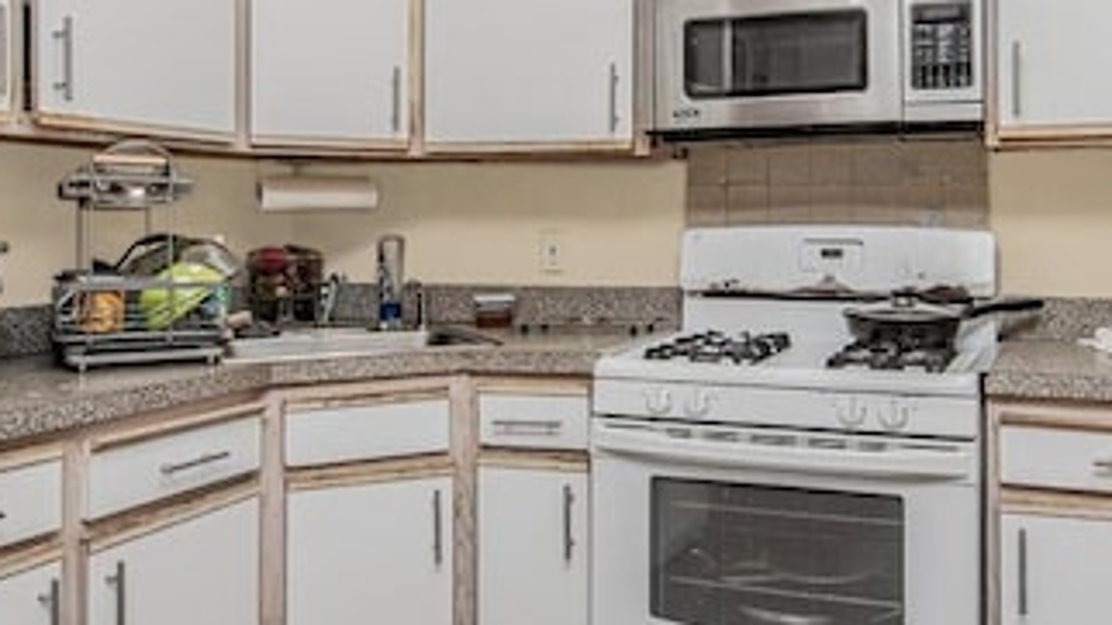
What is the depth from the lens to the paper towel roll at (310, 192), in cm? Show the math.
Edges: (256, 194), (380, 194)
Physical span parallel to the image plane ≈ 33.9 cm
Span in pixels = 380 − 256 = 124 px
Focal length ≈ 1210 px
Distance = focal length × physical span / span in pixels = 1210 × 33.9 / 124 = 330.8 cm
